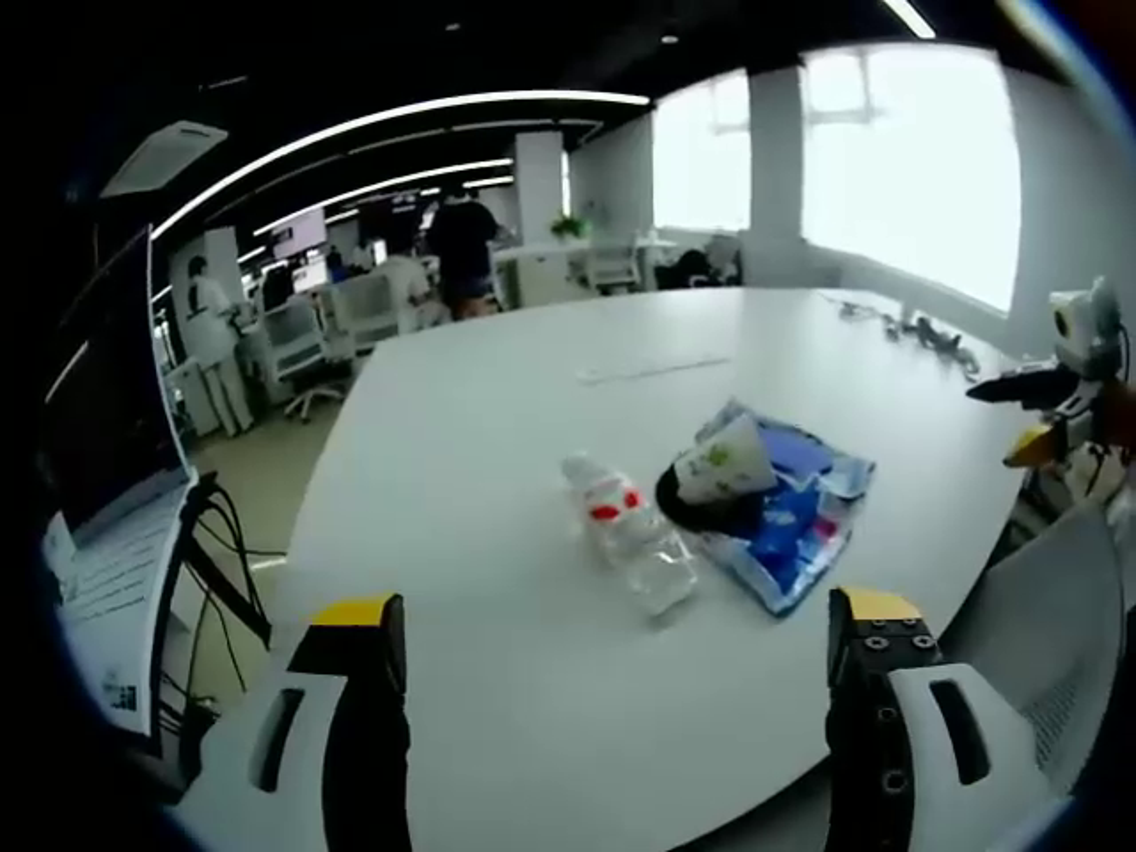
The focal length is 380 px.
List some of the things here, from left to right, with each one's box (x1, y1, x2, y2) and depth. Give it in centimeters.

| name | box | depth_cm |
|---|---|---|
| gray mesh chair | [328, 270, 399, 359] | 207.0 |
| green potted plant | [550, 215, 588, 240] | 329.8 |
| clear plastic bottle | [561, 453, 696, 616] | 28.7 |
| gray mesh chair | [586, 243, 641, 295] | 321.3 |
| white paper cup | [673, 415, 776, 504] | 31.6 |
| blue plastic package | [696, 399, 875, 616] | 30.8 |

